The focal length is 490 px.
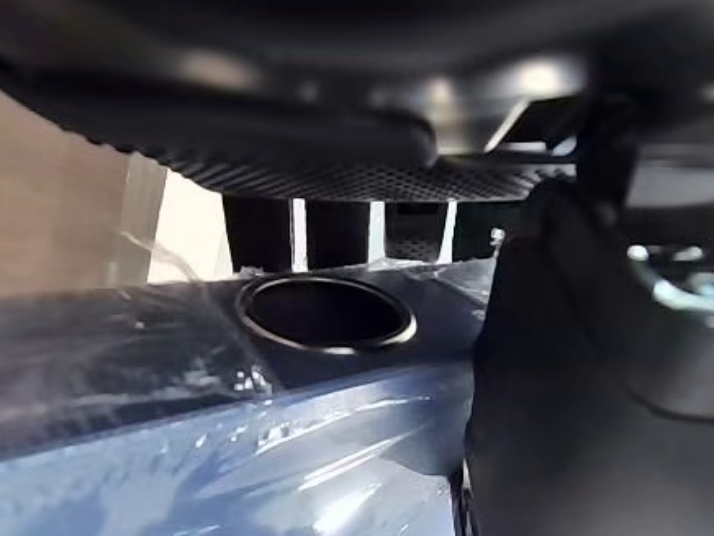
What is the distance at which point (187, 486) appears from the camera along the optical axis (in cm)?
6.7

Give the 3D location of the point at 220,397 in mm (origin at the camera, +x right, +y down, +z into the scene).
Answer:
(-19, 18, 67)

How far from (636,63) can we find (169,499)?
7.6 centimetres

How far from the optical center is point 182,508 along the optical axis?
68 millimetres

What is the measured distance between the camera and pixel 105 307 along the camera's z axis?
3.32 inches

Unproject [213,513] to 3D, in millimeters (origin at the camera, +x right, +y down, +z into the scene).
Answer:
(-21, 37, 70)

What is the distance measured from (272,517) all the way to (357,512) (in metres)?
0.015

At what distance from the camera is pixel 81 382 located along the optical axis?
6.8 cm

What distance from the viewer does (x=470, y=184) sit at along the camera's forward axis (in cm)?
7.3

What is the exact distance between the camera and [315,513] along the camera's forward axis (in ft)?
0.250

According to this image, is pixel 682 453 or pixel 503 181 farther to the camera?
pixel 503 181

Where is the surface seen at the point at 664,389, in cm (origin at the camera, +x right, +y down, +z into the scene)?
(2.9, 1.1, 4.3)

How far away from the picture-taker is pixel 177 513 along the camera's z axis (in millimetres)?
68

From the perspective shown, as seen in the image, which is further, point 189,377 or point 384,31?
point 189,377

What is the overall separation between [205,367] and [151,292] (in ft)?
0.078

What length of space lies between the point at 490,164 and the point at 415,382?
3.3cm

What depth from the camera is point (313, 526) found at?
7.7 cm

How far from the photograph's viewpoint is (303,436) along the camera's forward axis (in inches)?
2.75

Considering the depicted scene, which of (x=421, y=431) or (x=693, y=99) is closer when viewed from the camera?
(x=693, y=99)

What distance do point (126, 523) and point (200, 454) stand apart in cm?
1.4
